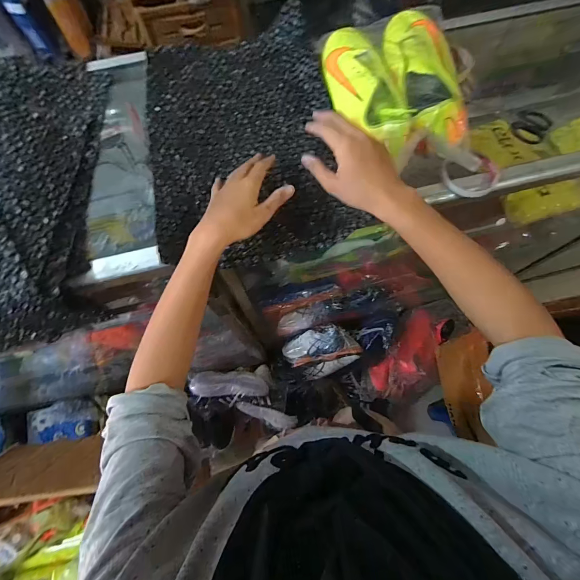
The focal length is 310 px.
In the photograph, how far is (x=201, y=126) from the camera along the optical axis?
50.9 cm

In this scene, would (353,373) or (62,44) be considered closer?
(353,373)

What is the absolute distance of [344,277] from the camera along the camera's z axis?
1.161m

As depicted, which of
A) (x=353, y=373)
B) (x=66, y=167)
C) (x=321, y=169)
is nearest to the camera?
(x=321, y=169)

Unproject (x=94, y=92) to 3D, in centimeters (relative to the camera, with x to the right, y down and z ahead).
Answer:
(-33.6, -33.9, 53.7)

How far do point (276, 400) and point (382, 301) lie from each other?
53.8cm

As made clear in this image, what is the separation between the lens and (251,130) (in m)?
0.514

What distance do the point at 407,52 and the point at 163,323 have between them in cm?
51.4

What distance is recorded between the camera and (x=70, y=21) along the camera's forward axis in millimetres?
1410

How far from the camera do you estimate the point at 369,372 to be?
1.204 m

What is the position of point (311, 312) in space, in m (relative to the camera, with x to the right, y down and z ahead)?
(0.080, 0.081, 1.156)

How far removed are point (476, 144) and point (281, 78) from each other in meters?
0.520

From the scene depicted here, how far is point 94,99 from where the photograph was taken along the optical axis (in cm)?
53.4

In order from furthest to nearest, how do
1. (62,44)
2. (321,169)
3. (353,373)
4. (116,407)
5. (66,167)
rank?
(62,44)
(353,373)
(66,167)
(321,169)
(116,407)

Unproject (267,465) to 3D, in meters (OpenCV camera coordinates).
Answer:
(-0.022, 0.170, 0.303)

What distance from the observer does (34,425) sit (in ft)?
3.483

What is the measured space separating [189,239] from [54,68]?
473mm

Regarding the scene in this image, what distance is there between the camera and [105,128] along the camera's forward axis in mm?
512

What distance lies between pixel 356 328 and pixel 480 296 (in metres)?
0.852

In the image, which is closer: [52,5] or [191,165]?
[191,165]

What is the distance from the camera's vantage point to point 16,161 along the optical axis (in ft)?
1.430

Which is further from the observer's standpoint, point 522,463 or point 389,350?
point 389,350

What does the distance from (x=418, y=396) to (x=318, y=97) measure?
1171 mm
